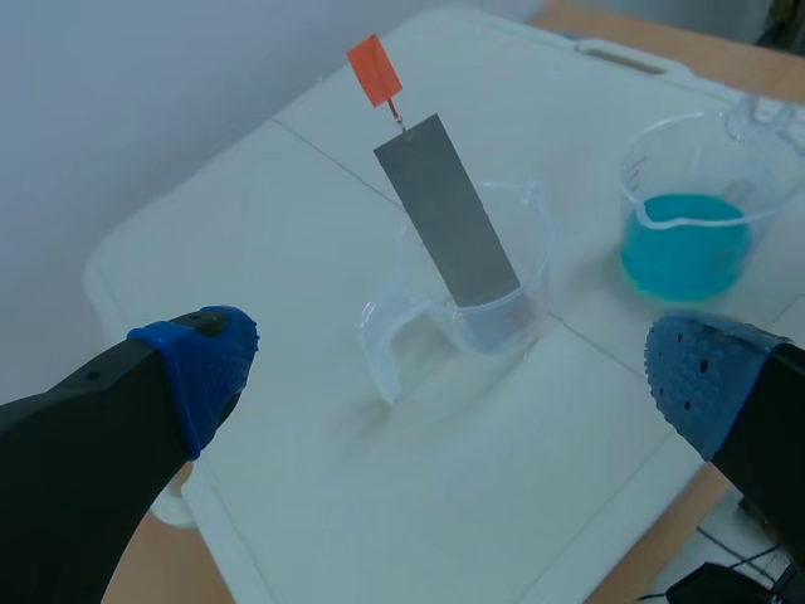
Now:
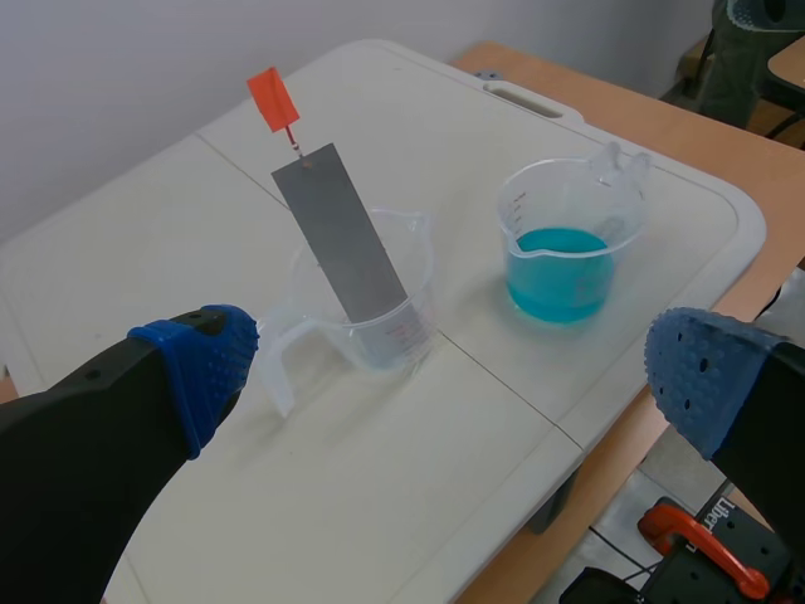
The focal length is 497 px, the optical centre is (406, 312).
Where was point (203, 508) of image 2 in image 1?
[315, 497]
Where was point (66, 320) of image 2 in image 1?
[167, 309]
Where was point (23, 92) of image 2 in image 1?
[114, 90]
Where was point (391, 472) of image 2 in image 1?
[509, 463]
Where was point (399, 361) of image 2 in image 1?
[509, 345]
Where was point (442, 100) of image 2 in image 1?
[530, 64]
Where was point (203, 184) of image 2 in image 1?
[287, 169]
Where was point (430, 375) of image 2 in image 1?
[543, 359]
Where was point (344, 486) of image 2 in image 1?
[458, 477]
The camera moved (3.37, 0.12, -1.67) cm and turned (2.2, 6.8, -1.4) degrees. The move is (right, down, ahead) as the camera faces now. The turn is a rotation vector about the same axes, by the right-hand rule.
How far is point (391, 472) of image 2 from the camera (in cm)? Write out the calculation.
Match in image 1: (509, 463)
Lens distortion: small
Without the rotation = (509, 463) rotated by (-2.2, -6.8, 1.4) degrees = (446, 483)
Parallax in x = 446 - 391 = 55 px
Pixels from centre = 446 - 406 = 40 px
Depth = (focal length · move right - pixels from centre · move ahead) / parallax = (497 · 3.37 - 40 · (-1.67)) / 55 = (1674.89 - (-66.8)) / 55 = 1741.69 / 55 = 31.7 cm
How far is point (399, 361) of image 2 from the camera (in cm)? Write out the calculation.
Match in image 1: (509, 345)
Lens distortion: small
Without the rotation = (509, 345) rotated by (-2.2, -6.8, 1.4) degrees = (448, 365)
Parallax in x = 448 - 399 = 49 px
Pixels from centre = 448 - 406 = 42 px
Depth = (focal length · move right - pixels from centre · move ahead) / parallax = (497 · 3.37 - 42 · (-1.67)) / 49 = (1674.89 - (-70.14)) / 49 = 1745.03 / 49 = 35.6 cm
